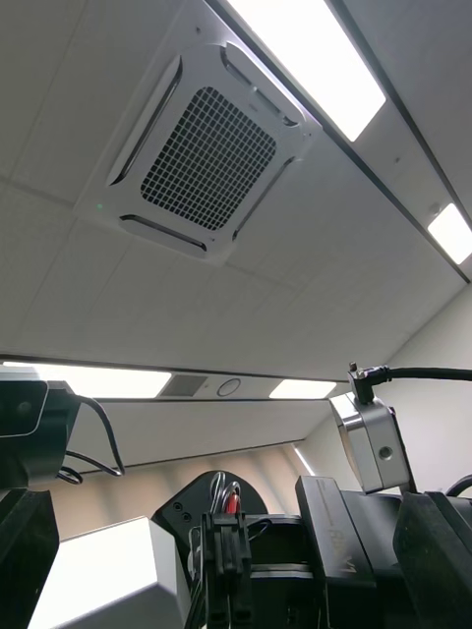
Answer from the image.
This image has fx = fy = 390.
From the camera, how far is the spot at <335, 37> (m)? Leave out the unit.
1.62
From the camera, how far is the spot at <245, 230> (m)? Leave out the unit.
2.10
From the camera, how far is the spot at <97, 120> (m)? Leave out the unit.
1.33
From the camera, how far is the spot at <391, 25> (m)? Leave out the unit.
1.71
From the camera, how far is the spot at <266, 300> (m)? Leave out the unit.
2.67
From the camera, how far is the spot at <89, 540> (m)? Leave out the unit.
0.26
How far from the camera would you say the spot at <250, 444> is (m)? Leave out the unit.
4.53
